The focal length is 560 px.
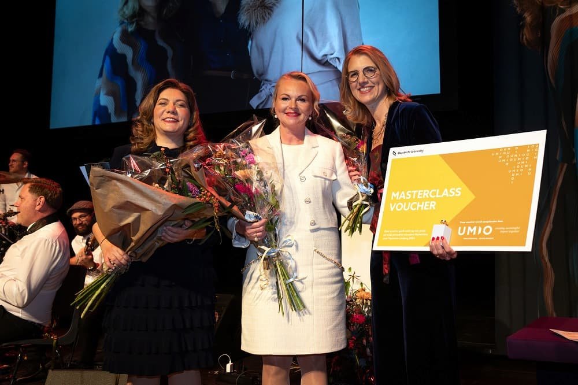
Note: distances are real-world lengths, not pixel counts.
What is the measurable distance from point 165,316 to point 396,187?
106 centimetres

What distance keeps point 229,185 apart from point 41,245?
1.84 metres

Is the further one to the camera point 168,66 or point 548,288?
point 168,66

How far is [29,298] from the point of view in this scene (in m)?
3.37

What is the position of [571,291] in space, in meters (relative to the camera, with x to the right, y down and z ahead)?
(2.13, 0.74, 4.18)

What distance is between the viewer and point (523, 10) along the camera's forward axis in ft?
14.3

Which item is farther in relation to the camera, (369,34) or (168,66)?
(168,66)

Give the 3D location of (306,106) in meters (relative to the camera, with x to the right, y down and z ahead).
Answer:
(0.08, -0.38, 2.44)

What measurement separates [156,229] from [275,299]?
566mm

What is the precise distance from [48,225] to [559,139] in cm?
374

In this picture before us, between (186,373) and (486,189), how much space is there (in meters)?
1.42

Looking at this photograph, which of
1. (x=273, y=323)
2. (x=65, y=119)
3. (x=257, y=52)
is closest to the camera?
(x=273, y=323)

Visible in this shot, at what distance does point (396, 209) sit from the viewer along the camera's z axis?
2006mm

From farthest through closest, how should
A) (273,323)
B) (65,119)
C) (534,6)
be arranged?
1. (65,119)
2. (534,6)
3. (273,323)

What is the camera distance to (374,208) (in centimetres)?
229

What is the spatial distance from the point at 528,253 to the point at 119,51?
4496mm

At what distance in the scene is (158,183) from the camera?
2.30m

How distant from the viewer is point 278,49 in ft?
16.6

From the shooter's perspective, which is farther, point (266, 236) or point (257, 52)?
point (257, 52)

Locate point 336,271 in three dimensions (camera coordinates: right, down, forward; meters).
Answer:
(0.20, 0.33, 2.34)

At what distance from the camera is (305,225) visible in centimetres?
232

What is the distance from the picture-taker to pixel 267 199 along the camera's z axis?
225 centimetres

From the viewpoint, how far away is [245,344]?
234cm
